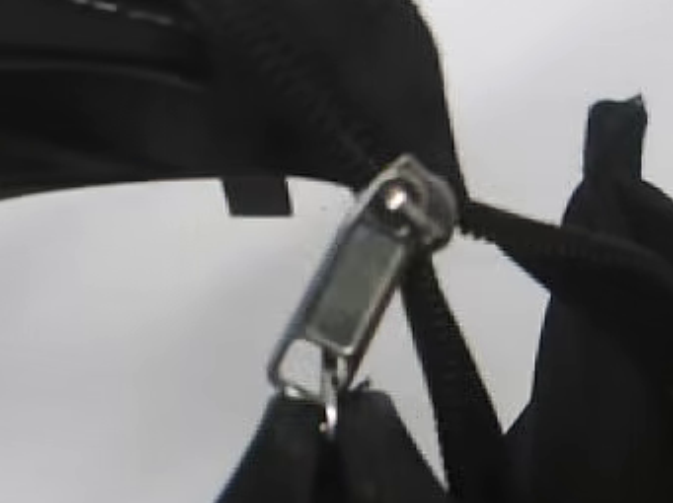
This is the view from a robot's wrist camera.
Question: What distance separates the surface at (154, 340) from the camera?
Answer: Maybe 37.0cm.

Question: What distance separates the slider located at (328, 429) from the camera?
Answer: Maybe 10.6cm.

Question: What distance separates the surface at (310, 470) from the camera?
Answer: Maybe 9.7cm.

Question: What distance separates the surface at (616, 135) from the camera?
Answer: Maybe 17.8cm.

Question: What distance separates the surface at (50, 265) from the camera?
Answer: Maybe 39.6cm.

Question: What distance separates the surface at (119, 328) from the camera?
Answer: Maybe 37.5cm.

